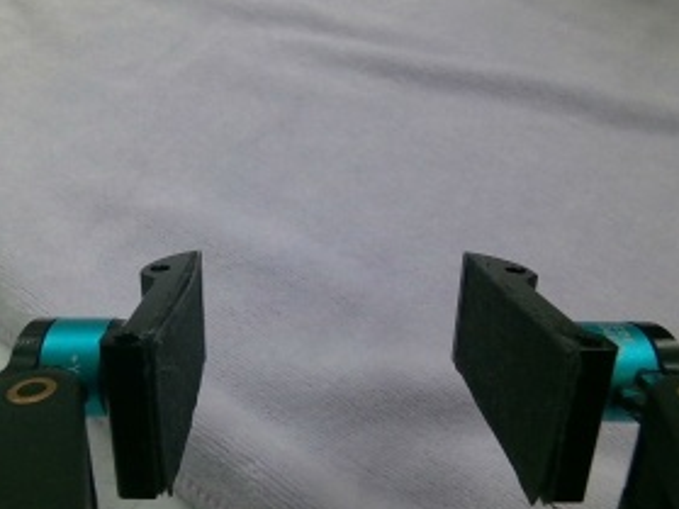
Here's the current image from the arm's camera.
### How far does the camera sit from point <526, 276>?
0.097m

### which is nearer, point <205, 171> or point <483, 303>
point <483, 303>

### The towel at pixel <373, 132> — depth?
0.213m

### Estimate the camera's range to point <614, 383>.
0.080m

